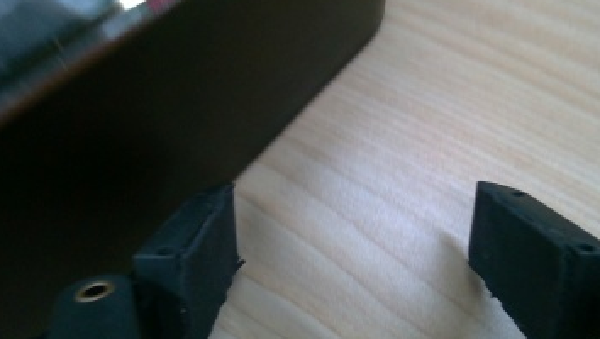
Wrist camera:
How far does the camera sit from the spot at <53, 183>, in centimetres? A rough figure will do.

roughly 7 centimetres

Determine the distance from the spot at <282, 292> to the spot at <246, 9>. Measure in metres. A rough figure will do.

roughly 0.07 metres

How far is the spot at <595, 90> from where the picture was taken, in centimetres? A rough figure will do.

roughly 13 centimetres

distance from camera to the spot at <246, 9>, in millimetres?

roughly 84 millimetres

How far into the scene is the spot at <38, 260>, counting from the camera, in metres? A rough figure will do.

roughly 0.07 metres

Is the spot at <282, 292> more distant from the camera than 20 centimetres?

no

